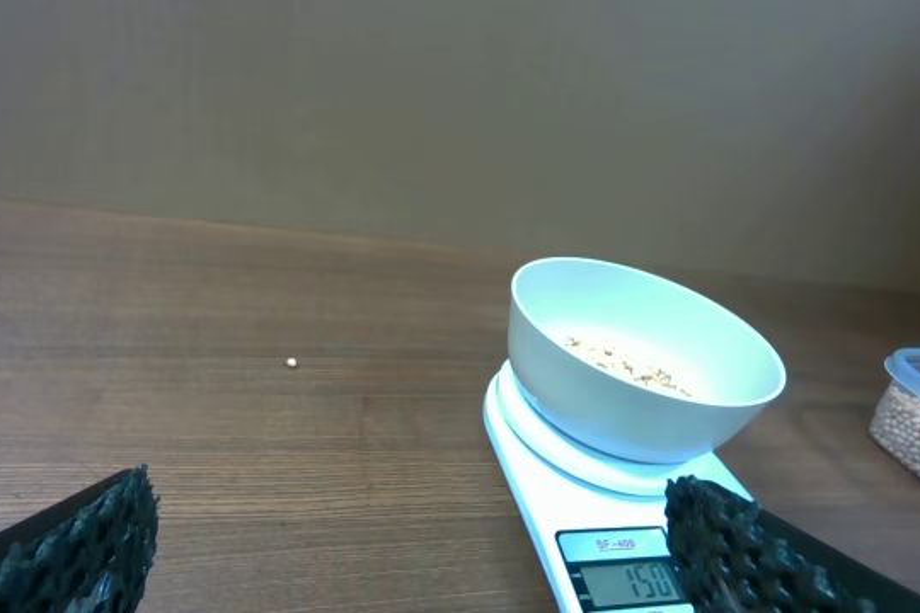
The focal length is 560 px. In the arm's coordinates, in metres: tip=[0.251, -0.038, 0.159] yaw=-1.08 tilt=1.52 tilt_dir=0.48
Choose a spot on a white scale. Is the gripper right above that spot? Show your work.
White scale: pixel (588, 494)
Spot straight below the gripper: below the image
Gap right in the image ≈ 0.122 m
Gap up in the image ≈ 0.155 m
Image right, in the arm's axes = (cos(yaw), sin(yaw)) = (cos(-1.08), sin(-1.08)) = (0.471, -0.882)
Image up, in the arm's axes = (-sin(yaw), cos(yaw)) = (0.882, 0.471)
Move = gap right × image right + gap up × image up = 0.122 × (0.471, -0.882) + 0.155 × (0.882, 0.471) = (0.194, -0.035) m
New position = tip + move = (0.251, -0.038) + (0.194, -0.035) = (0.445, -0.073) m
Length of the move = √(0.194² + (-0.035)²) = 0.197 m
Lined up (within 0.02 m)? 0.197 ≥ 0.02, so no
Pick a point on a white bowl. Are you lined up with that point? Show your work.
White bowl: pixel (585, 298)
Spot straight below the gripper: below the image
Gap right in the image ≈ 0.141 m
Gap up in the image ≈ 0.302 m
Image right, in the arm's axes = (cos(yaw), sin(yaw)) = (cos(-1.08), sin(-1.08)) = (0.471, -0.882)
Image up, in the arm's axes = (-sin(yaw), cos(yaw)) = (0.882, 0.471)
Move = gap right × image right + gap up × image up = 0.141 × (0.471, -0.882) + 0.302 × (0.882, 0.471) = (0.333, 0.018) m
New position = tip + move = (0.251, -0.038) + (0.333, 0.018) = (0.584, -0.020) m
Length of the move = √(0.333² + 0.018²) = 0.333 m
Lined up (within 0.02 m)? 0.333 ≥ 0.02, so no
